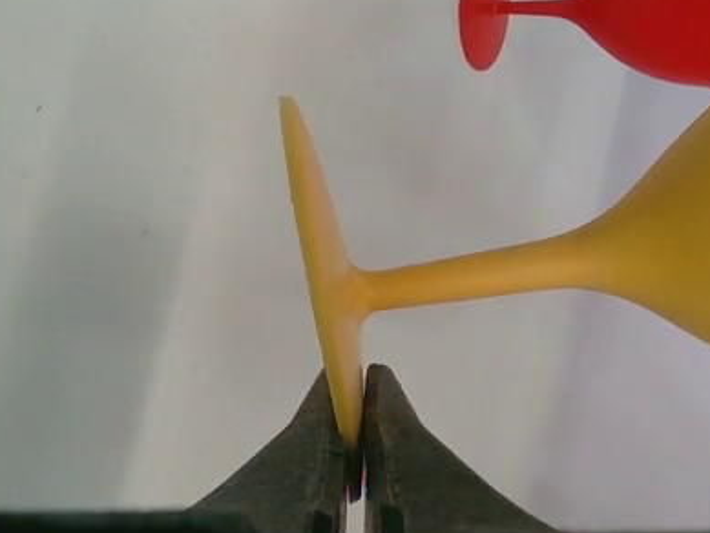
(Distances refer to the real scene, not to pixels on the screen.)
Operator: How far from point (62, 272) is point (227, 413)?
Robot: Approx. 105 millimetres
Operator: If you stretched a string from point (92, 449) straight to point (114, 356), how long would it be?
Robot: Approx. 32 millimetres
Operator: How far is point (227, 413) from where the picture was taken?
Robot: Approx. 298 millimetres
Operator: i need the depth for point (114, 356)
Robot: Approx. 242 millimetres
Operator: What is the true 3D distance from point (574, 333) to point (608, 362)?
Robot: Approx. 48 millimetres
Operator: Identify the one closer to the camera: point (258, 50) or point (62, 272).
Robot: Point (62, 272)
